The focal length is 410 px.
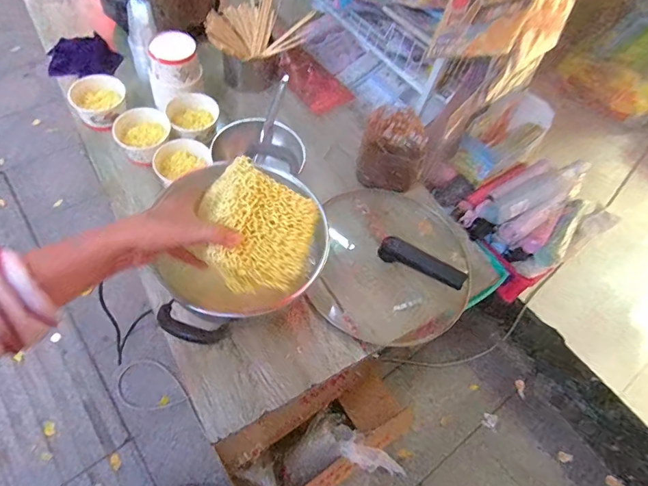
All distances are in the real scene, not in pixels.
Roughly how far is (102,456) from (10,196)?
3.765 feet

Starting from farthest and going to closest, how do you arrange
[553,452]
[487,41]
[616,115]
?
[616,115] → [553,452] → [487,41]

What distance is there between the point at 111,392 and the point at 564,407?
61.18 inches

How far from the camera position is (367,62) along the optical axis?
118.8 cm

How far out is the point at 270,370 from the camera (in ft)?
2.135

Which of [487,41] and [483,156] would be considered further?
[483,156]

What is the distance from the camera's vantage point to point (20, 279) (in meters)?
0.313

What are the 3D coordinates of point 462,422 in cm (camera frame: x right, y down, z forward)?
(46.0, 60.1, 140.2)

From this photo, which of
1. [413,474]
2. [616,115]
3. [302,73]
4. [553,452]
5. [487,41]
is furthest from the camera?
[616,115]

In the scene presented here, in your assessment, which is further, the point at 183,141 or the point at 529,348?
the point at 529,348

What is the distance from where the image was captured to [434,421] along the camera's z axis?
4.570 ft

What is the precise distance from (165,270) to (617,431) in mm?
1592

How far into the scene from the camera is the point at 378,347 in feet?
2.334

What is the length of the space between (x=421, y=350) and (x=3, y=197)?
1.773 m

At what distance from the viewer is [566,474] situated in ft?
4.742

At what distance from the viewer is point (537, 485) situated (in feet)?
4.605

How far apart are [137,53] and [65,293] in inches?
28.86

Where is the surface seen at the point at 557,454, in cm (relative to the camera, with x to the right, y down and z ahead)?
(80.2, 73.4, 147.0)

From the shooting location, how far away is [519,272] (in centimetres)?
111.4

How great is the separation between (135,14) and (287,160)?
0.486 m

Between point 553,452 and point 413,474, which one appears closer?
point 413,474

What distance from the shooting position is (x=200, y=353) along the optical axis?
64.8 centimetres

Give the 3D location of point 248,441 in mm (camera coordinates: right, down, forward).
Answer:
(-184, 480, 979)
